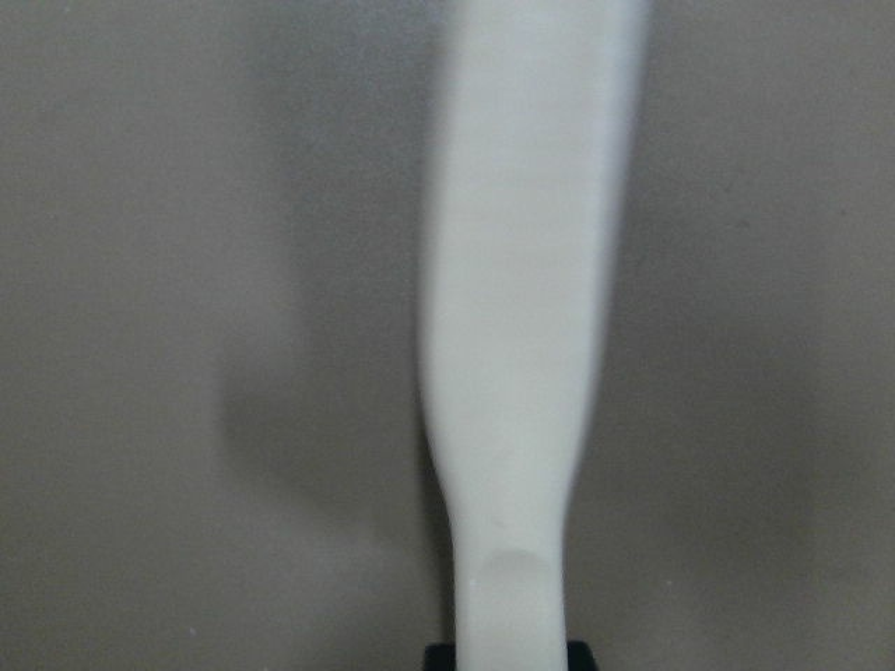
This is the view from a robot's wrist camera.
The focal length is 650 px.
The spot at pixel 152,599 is 0.000 metres above the table.
